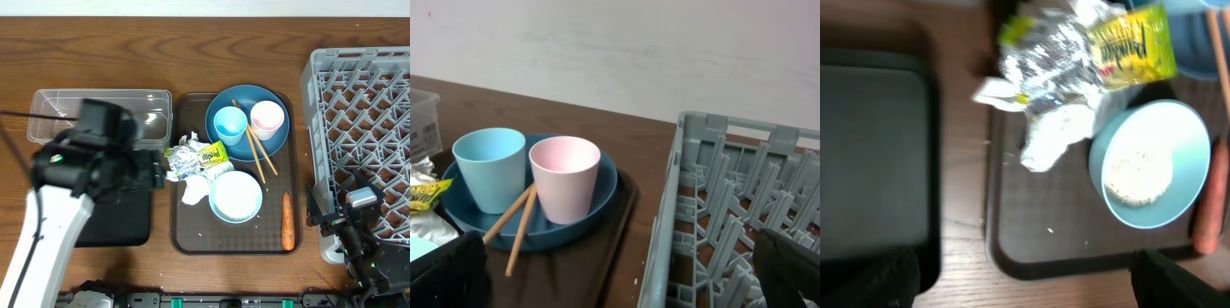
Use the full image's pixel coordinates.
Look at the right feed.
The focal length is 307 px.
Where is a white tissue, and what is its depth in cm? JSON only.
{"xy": [1052, 140], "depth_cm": 27.3}
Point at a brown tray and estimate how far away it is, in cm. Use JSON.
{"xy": [1041, 220], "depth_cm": 30.8}
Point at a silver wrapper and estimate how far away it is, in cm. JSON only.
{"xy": [1061, 42], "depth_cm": 23.2}
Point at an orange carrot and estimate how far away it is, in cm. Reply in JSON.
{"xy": [1210, 203], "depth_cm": 35.1}
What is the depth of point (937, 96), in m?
0.253
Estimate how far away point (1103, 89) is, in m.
0.250
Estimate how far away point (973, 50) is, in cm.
25.5
